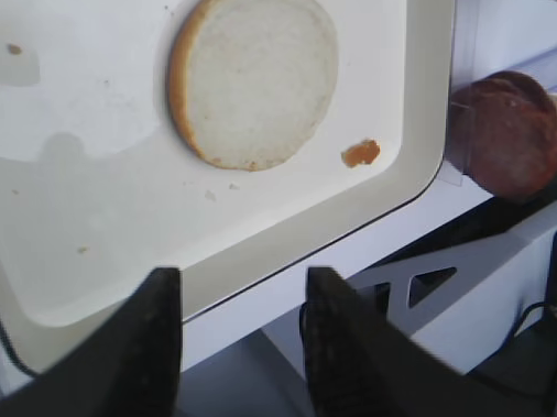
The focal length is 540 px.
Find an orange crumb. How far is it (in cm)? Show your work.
Position in the image: (361, 153)
Opposite edges: (344, 163), (380, 145)
Span in the image = √((380 - 344)² + (163 - 145)²) = 40 px
True span ≈ 2.4 cm
Distance from the camera = focal length × true span / span in the image = 540 × 2.4 / 40 = 32.4 cm
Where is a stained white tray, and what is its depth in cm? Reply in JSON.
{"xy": [87, 163], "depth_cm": 22.3}
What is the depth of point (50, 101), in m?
0.205
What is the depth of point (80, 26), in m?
0.201
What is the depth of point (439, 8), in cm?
28.1
